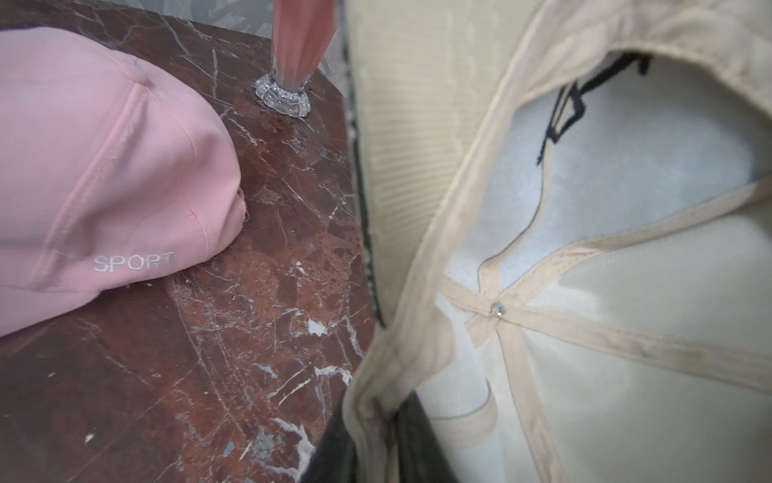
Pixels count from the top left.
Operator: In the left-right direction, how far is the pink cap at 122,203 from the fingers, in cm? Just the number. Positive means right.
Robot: -16.5
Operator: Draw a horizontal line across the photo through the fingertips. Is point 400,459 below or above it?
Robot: below
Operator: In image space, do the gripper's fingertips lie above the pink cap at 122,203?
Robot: no
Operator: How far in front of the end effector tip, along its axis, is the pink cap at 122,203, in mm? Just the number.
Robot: 102
